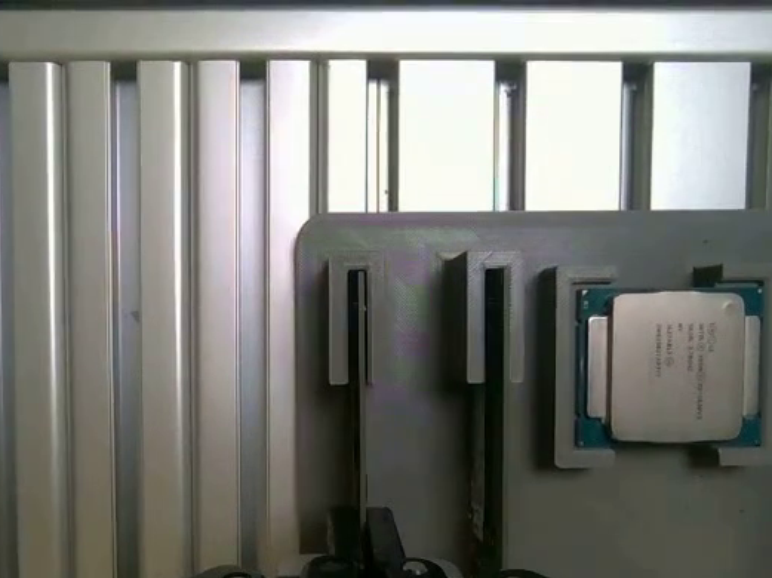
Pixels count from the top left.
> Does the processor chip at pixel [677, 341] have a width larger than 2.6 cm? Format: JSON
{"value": true}
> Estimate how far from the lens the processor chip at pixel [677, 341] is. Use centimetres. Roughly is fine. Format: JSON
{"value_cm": 16}
